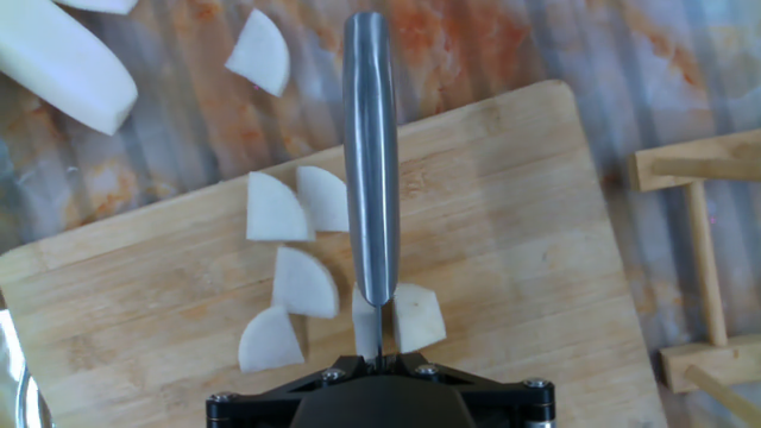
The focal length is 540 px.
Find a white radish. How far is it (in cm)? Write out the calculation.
Pixel: (268, 350)
Endpoints: (262, 311), (272, 368)
Size in the image = sqrt((272 - 262)**2 + (368 - 311)**2) = 58 px
Physical size ~ 3.2 cm
Depth = focal length * physical size / size in the image = 540 * 3.2 / 58 = 29.8 cm
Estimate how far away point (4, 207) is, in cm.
32.2
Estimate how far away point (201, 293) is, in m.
0.30
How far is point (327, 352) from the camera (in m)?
0.30
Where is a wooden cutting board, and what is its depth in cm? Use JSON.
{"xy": [136, 293], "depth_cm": 30.3}
